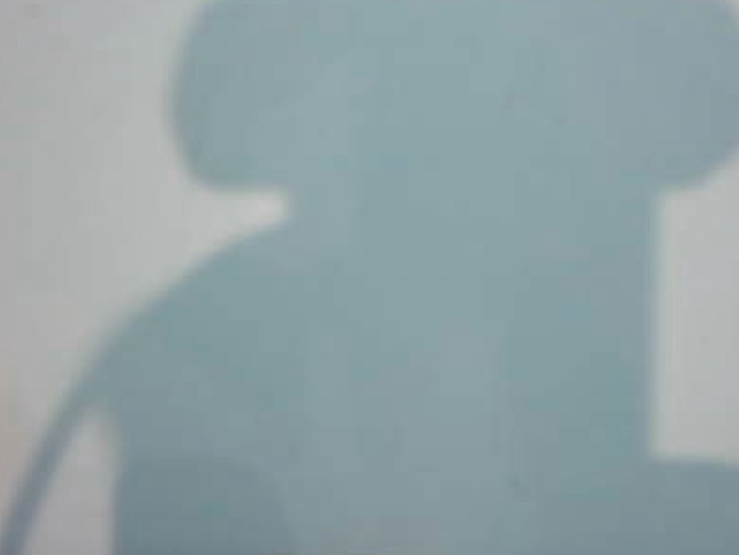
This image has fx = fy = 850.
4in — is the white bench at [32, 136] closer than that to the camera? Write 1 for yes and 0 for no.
0
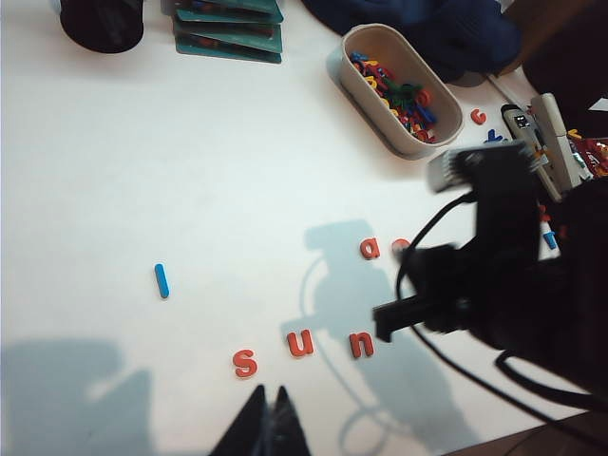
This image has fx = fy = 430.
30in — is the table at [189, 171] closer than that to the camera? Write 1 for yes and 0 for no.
1
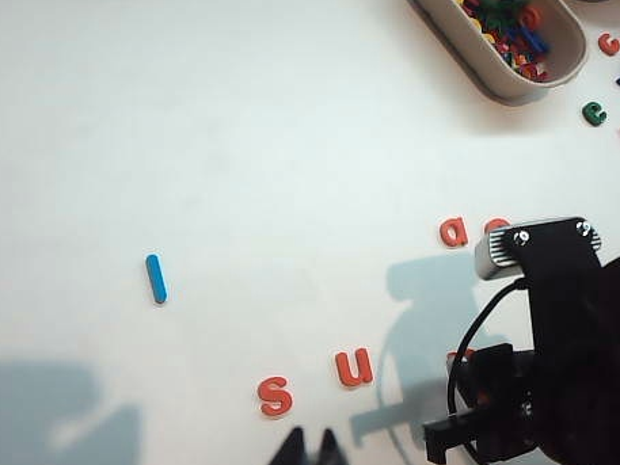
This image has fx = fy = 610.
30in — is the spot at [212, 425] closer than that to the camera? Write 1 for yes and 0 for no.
1
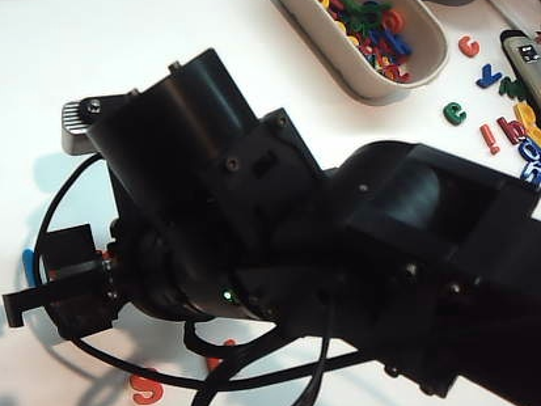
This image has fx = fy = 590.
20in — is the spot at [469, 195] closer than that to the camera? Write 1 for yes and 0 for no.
1
